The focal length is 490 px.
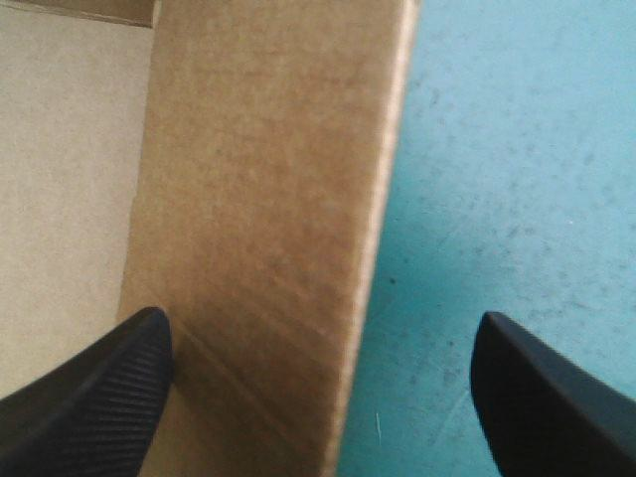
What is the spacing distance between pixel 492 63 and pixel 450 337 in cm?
10.3

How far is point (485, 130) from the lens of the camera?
7.19 inches

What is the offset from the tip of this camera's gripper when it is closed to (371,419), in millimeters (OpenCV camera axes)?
(20, 48, 71)

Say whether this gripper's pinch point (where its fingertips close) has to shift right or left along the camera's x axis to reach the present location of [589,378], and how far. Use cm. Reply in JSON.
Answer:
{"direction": "right", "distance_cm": 4.8}

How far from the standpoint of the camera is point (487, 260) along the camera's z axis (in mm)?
184

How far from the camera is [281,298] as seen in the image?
0.093m

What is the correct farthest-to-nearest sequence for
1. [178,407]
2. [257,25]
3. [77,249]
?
1. [77,249]
2. [178,407]
3. [257,25]

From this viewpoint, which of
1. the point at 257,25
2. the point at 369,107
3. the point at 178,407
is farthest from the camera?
the point at 178,407

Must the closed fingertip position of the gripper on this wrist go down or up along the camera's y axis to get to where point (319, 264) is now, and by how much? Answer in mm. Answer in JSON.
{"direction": "up", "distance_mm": 24}

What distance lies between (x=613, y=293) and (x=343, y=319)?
0.144m

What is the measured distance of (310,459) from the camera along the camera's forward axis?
0.275ft

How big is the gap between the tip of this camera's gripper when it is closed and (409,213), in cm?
8.1

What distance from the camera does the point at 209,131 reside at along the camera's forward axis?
0.414ft

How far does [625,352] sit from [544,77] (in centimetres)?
10.4

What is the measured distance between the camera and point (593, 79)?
0.581 ft

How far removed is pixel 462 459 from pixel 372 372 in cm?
4.7

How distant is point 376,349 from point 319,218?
121mm

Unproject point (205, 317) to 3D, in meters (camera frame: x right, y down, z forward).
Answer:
(-0.027, 0.025, 0.120)

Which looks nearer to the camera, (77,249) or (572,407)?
(572,407)

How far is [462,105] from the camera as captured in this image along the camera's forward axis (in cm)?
18.3

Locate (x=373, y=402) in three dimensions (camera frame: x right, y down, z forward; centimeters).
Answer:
(2.2, 7.3, 19.3)

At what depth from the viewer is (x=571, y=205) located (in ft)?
0.589

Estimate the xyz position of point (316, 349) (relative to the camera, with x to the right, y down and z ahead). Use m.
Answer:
(0.000, 0.023, 0.083)

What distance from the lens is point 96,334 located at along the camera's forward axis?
0.678 ft

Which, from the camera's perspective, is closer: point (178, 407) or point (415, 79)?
point (178, 407)

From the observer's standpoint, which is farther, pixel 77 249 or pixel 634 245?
pixel 77 249

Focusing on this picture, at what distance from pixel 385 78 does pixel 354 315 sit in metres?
0.037
